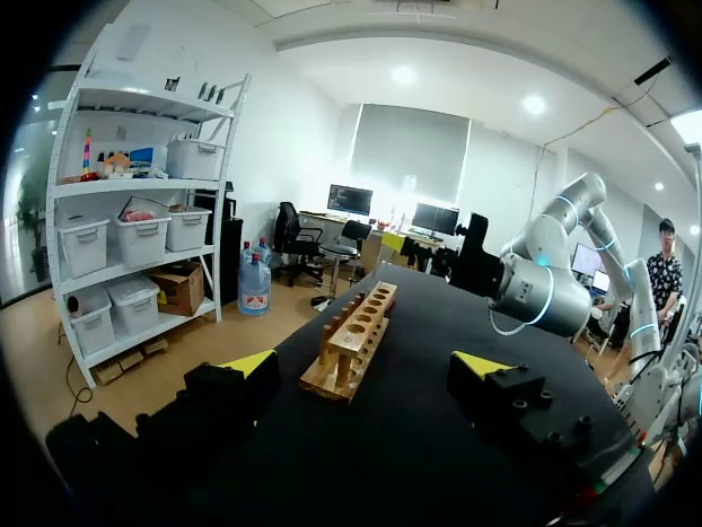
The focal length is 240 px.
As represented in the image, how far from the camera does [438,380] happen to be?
31.3cm

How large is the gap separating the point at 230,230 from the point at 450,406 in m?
1.842

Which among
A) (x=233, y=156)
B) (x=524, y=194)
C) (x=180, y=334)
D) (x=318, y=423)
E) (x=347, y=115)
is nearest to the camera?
(x=318, y=423)

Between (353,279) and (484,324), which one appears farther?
(353,279)

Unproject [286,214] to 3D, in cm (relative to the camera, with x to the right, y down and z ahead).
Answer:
(-67.8, -50.5, 238.4)

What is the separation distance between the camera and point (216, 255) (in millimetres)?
1423

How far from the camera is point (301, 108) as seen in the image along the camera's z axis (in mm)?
2264

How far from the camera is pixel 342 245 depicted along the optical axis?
2.161 meters

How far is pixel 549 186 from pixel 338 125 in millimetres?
3016

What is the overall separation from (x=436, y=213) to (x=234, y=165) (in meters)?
2.270

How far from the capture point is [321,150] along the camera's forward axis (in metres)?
2.884

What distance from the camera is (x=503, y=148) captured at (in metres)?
2.283

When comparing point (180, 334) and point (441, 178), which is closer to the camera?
point (180, 334)

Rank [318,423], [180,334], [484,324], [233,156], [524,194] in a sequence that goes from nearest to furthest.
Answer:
[318,423] → [484,324] → [180,334] → [233,156] → [524,194]

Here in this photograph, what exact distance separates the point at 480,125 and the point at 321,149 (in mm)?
2106

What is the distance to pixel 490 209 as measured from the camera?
252.2 centimetres

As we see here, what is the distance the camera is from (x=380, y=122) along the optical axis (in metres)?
2.752

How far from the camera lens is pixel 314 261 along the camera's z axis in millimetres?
3192

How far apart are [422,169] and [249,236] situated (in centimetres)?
216.4

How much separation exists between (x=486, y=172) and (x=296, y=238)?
8.155 feet

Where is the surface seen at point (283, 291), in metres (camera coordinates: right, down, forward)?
(-0.679, 0.282, 2.327)

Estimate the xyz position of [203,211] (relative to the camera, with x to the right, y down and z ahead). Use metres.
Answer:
(-0.882, -0.311, 1.202)
